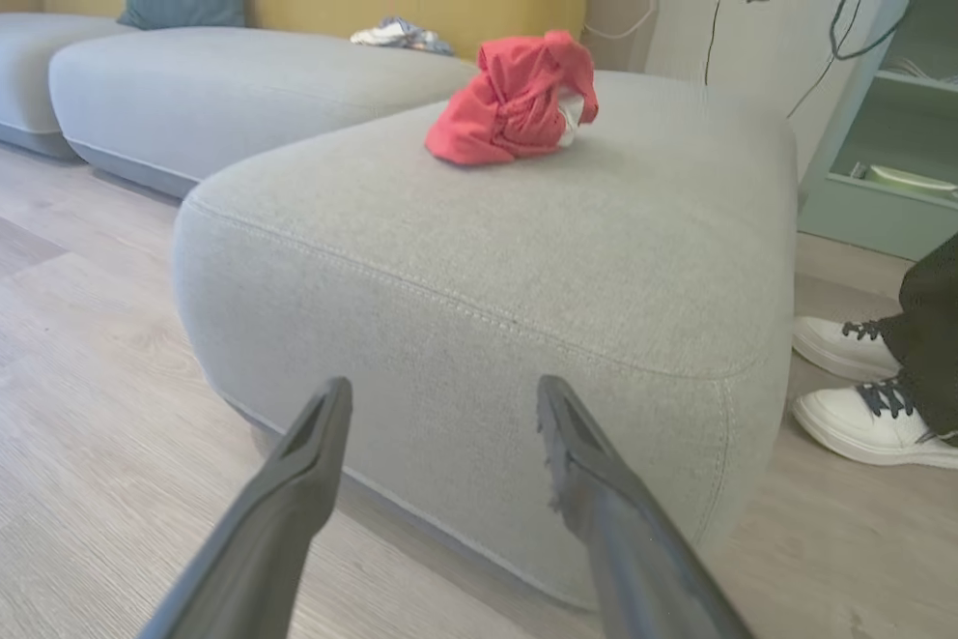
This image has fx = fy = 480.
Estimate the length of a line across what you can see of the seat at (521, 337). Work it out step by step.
Actual size ~ 54.6 cm
Edge pixels: (184, 327), (789, 346)
Size in pixels = sqrt((789 - 184)**2 + (346 - 327)**2) = 605 px
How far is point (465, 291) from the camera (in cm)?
32.5
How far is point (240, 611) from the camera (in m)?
0.063
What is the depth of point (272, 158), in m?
0.475
